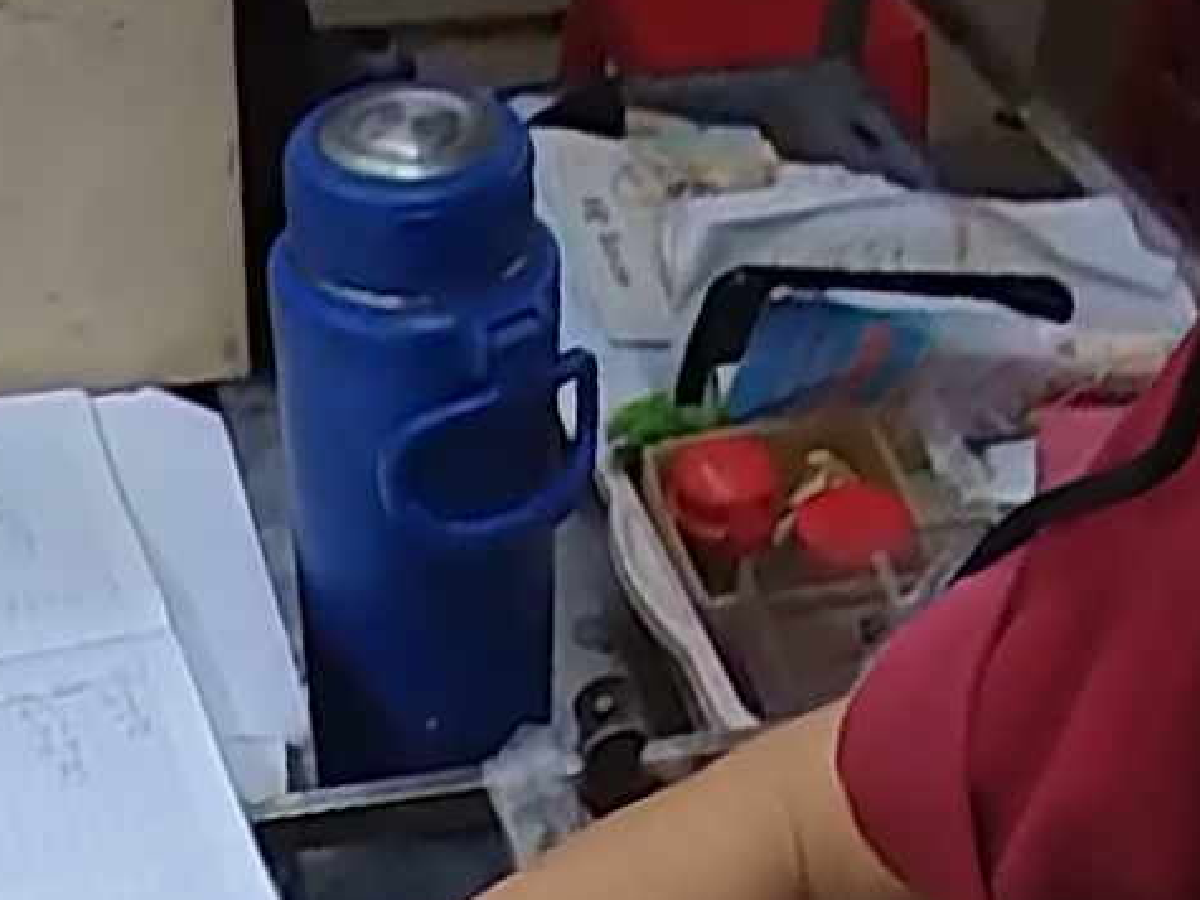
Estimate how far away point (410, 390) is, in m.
0.655
